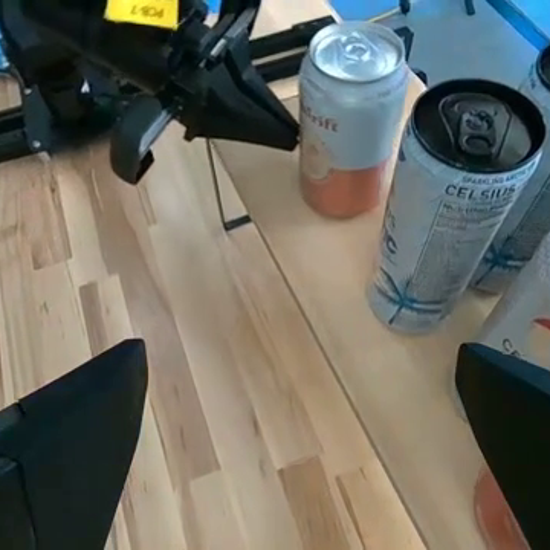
> Judging by the image, how wide do you think the silver can seen at <474, 132> is?
4.9 centimetres
> What distance separates the silver can seen at <474, 132> from the camera?
20.3 centimetres
